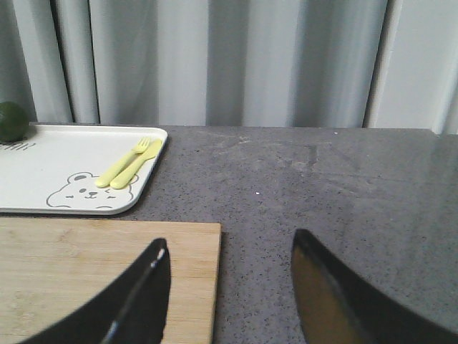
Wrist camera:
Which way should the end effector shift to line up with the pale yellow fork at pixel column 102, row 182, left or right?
left
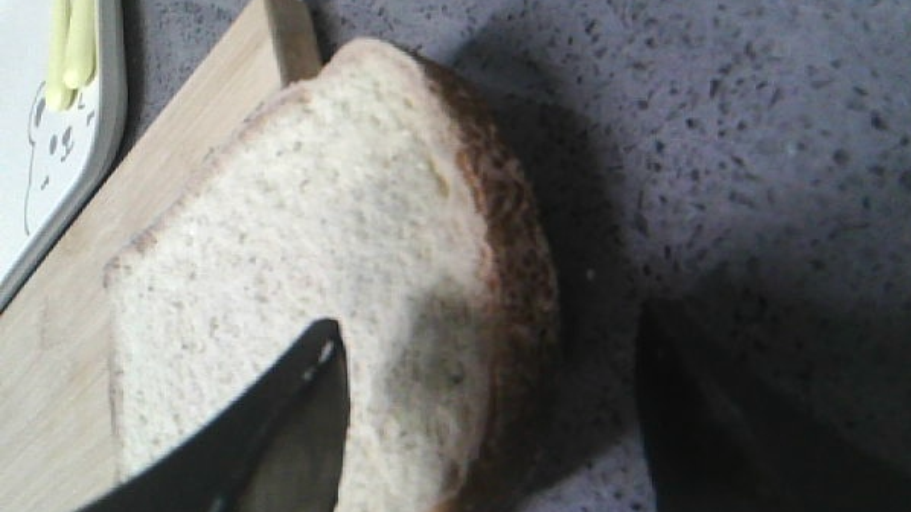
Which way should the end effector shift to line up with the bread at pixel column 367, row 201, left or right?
left
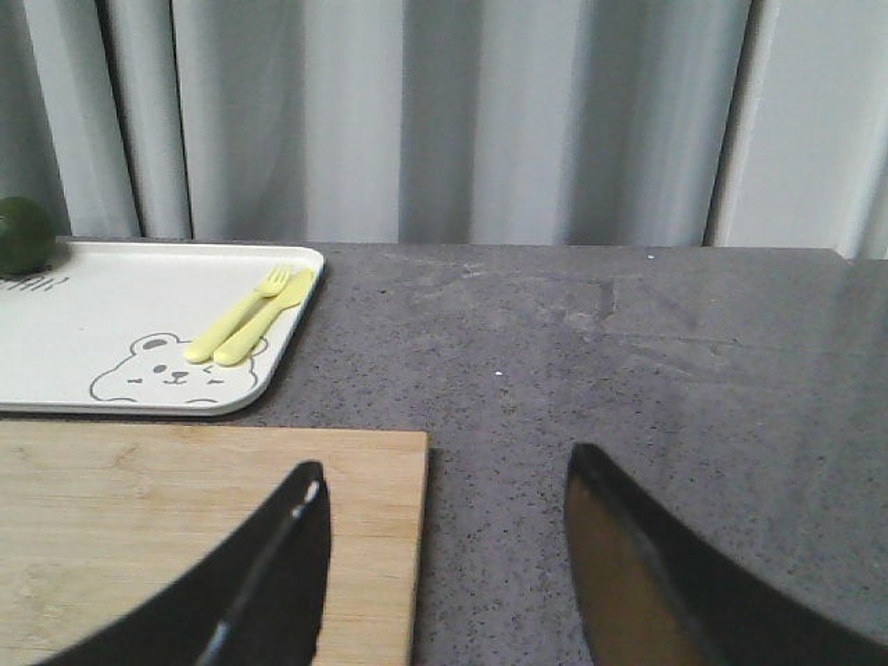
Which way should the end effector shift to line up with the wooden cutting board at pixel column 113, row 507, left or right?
left
